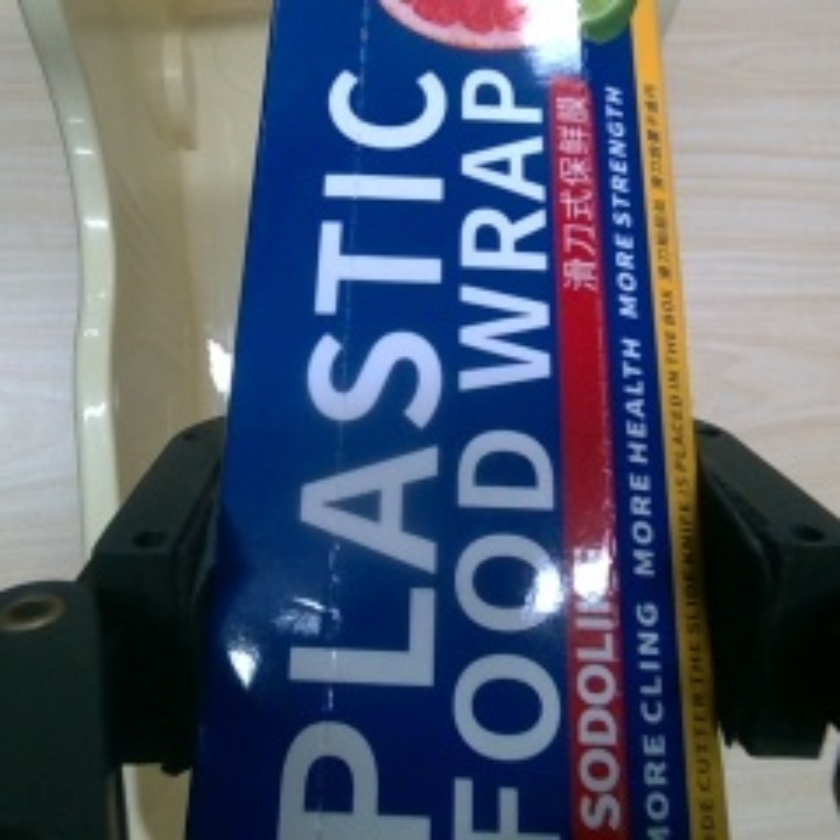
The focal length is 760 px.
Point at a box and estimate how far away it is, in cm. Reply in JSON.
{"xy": [460, 663], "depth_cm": 7.9}
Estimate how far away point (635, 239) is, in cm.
9.6
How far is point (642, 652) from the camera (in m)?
0.081
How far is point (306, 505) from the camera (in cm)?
8.4
